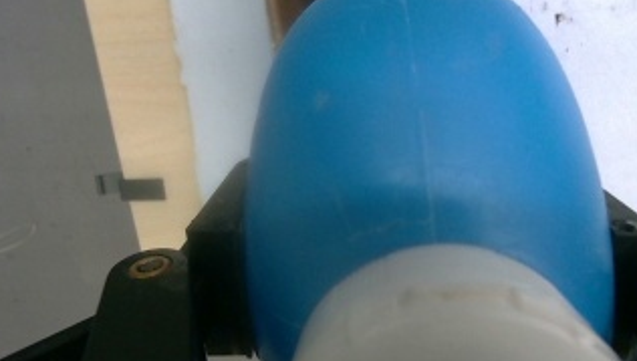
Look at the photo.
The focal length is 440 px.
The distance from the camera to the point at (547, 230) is 66 millimetres.
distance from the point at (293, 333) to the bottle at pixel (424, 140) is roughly 37 millimetres
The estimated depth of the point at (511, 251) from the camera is 64 millimetres.
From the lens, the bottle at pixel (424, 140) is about 68 millimetres away.
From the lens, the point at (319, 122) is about 74 millimetres away.
